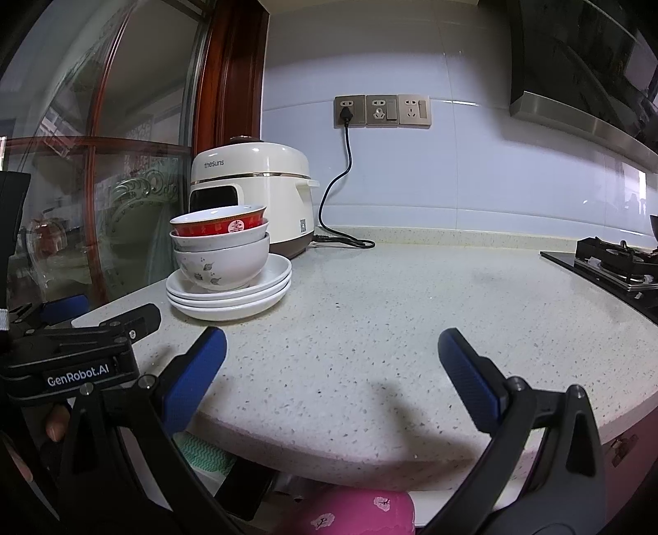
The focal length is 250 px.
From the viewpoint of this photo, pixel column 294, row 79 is 56.1 centimeters away.
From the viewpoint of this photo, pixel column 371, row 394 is 13.4 centimeters away.
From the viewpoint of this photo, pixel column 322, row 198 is 62.1 centimeters away.
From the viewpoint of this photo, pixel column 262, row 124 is 61.2 centimeters away.
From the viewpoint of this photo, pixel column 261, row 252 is 23.5 centimeters away.
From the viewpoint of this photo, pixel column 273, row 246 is 38.4 centimeters away.
